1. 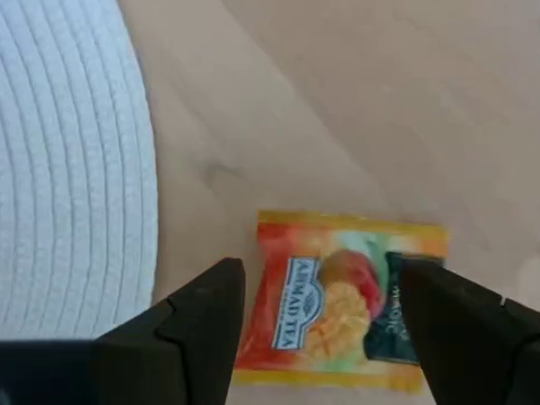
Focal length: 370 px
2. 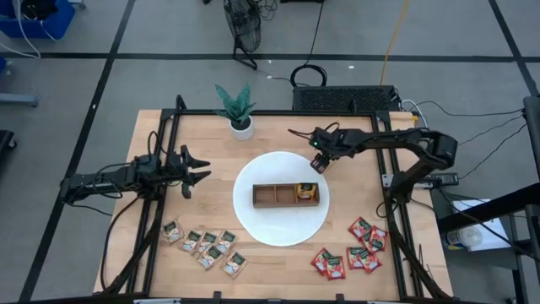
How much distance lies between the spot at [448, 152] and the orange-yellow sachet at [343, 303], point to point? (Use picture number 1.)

6.7 cm.

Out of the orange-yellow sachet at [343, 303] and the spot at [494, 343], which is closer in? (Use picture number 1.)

The spot at [494, 343].

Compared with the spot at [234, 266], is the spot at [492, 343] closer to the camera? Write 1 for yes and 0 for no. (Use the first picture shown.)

1

